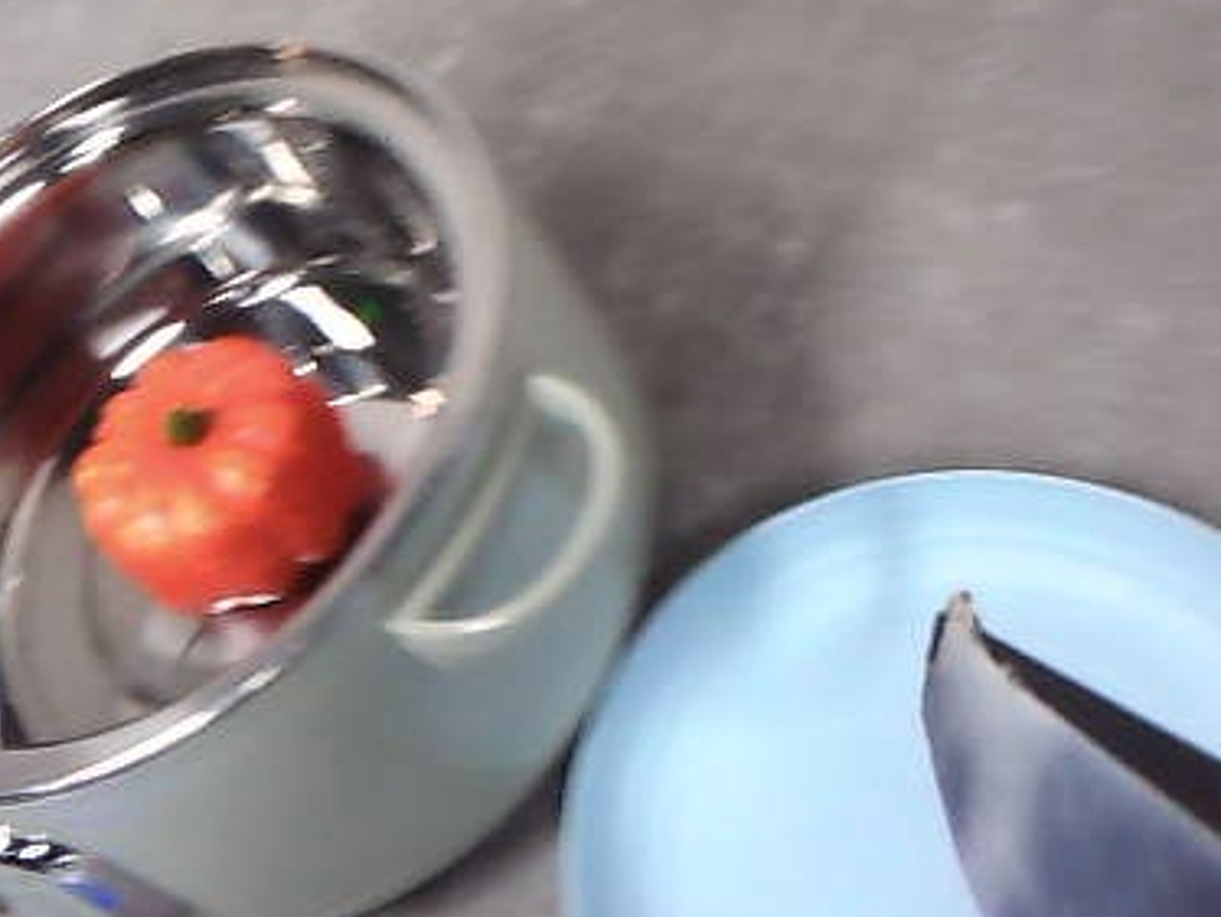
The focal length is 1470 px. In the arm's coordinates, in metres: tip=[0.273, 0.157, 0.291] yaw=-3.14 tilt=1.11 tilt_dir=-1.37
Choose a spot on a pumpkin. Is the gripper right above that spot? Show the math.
Pumpkin: pixel (217, 474)
Going straight down, the gripper lands: below the picture
Error right in the picture: about -0.131 m
Error up in the picture: about 0.164 m
Picture right, in the arm's axes = (cos(yaw), sin(yaw)) = (cos(-3.14), sin(-3.14)) = (-1.000, -0.002)
Picture up, in the arm's axes = (-sin(yaw), cos(yaw)) = (0.002, -1.000)
Move = error right * picture right + error up * picture up = -0.131 * (-1.000, -0.002) + 0.164 * (0.002, -1.000) = (0.131, -0.164) m
Target = tip + move = (0.273, 0.157) + (0.131, -0.164) = (0.404, -0.007) m
Length of the move = sqrt(0.131^2 + (-0.164)^2) = 0.210 m
Lined up (within 0.02 m)? 0.210 >= 0.02, so no
